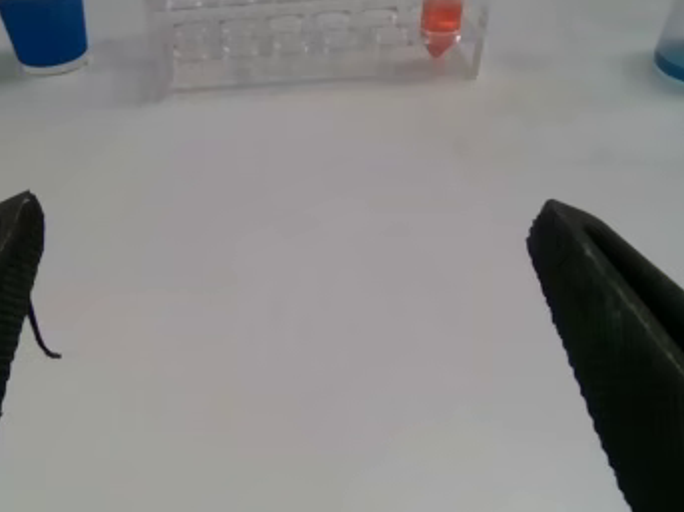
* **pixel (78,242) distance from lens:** 34.0 cm
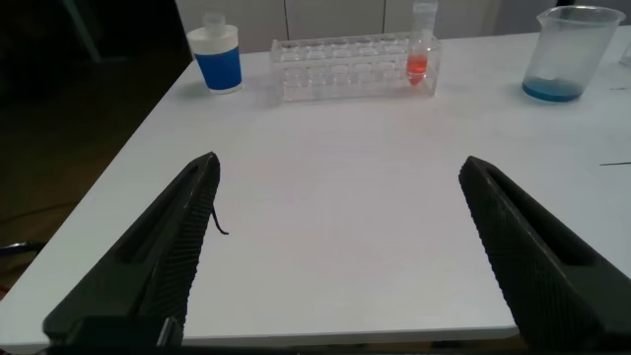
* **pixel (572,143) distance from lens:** 36.4 cm
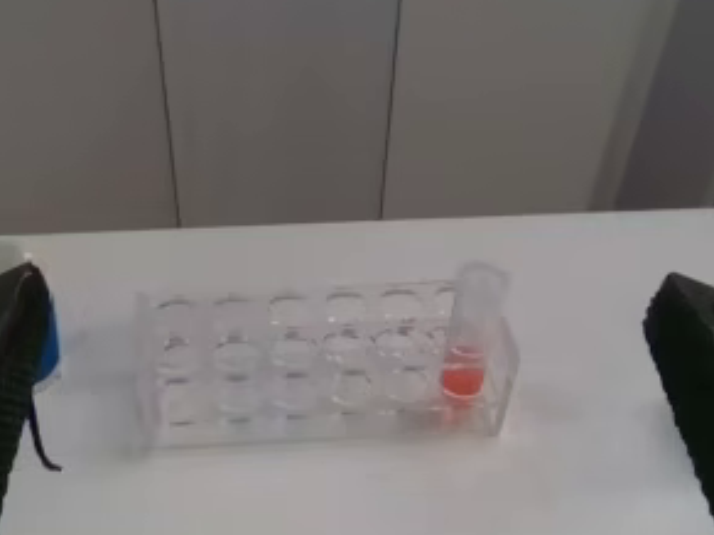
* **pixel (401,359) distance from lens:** 49.5 cm
